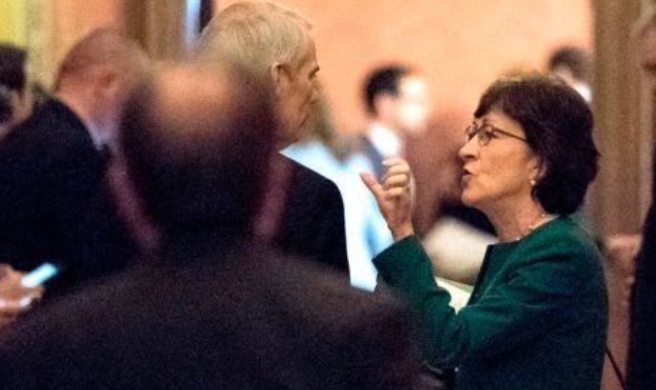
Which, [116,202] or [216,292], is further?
[116,202]

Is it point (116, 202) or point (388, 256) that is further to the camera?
point (388, 256)

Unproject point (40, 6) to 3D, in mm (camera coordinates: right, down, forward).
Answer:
(-1280, -841, 18718)

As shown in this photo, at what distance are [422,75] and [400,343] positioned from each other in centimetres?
2335

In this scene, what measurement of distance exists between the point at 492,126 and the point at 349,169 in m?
10.6

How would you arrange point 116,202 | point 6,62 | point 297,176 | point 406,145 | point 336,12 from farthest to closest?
1. point 336,12
2. point 406,145
3. point 6,62
4. point 297,176
5. point 116,202

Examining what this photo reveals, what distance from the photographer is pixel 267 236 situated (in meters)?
5.46

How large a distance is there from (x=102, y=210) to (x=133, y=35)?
12.7 m

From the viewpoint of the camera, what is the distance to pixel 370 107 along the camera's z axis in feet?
79.3

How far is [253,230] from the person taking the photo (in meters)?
5.30

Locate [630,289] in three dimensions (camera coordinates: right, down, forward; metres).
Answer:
(0.89, 0.28, 12.29)

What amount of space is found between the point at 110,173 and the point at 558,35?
2228cm

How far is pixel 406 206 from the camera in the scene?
8139 mm

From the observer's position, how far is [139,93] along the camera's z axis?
5.31 m

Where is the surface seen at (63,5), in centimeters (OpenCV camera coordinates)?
(-119, -85, 1884)

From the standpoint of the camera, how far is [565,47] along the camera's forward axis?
20331 mm

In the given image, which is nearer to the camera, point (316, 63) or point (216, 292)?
point (216, 292)

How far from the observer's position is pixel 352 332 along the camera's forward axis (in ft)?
16.8

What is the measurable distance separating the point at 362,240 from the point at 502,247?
13.5 ft

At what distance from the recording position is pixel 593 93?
59.5ft

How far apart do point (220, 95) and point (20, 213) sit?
6.59 m

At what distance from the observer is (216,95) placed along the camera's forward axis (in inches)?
206

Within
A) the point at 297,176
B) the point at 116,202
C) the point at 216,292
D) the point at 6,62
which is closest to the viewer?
the point at 216,292
